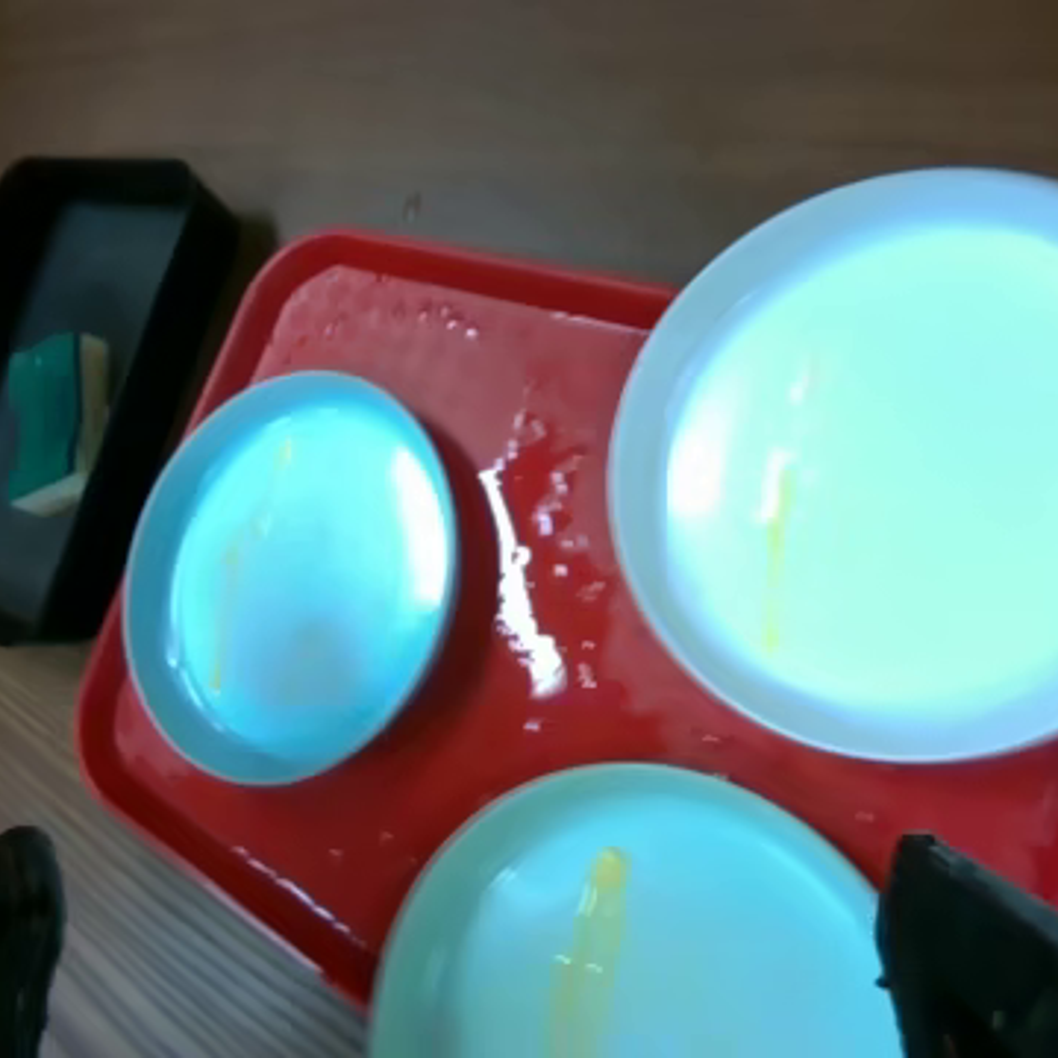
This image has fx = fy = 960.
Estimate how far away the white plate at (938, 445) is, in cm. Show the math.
Actual size ≈ 18.1 cm
Edge pixels: (941, 171), (941, 759)
Apparent size = 759 - 171 = 588 px
Distance = focal length * actual size / apparent size = 960 * 18.1 / 588 = 29.6 cm
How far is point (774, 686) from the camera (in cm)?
31.3
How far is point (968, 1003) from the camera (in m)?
0.079
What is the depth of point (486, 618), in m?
0.388
